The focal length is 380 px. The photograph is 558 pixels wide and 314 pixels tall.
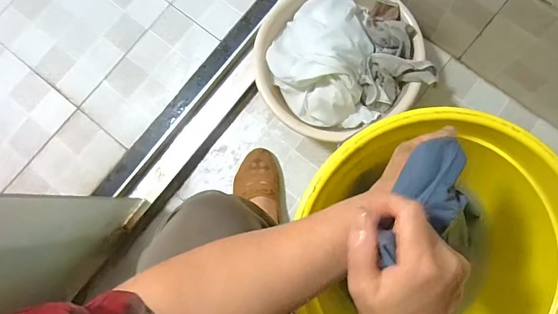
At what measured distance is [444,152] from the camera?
0.324 meters

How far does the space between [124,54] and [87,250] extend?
40.7 cm

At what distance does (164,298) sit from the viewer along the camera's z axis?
11.39 inches

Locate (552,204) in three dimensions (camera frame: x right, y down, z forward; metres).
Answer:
(0.351, 0.061, 0.455)

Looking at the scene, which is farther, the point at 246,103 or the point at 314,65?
the point at 246,103

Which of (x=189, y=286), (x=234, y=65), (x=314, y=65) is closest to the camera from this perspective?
(x=189, y=286)

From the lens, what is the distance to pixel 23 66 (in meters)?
0.870

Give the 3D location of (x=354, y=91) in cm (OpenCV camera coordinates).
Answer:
(14.3, -12.4, 69.8)

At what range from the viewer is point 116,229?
769mm

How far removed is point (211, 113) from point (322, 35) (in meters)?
0.281

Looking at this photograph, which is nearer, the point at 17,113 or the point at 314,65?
the point at 314,65

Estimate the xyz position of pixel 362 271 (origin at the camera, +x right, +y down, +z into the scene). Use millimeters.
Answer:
(61, 82, 275)

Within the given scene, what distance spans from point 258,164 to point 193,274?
48.6cm

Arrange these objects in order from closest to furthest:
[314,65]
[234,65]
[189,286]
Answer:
[189,286] < [314,65] < [234,65]

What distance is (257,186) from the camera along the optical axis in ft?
2.511

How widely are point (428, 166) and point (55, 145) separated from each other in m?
0.789

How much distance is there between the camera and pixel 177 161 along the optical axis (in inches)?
31.97

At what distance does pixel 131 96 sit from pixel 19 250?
0.365 m

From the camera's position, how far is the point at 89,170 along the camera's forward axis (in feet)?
2.727

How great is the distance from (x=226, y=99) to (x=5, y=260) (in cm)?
43.3

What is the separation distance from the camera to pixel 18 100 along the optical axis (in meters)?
0.858

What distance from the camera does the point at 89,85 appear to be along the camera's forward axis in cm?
85.1
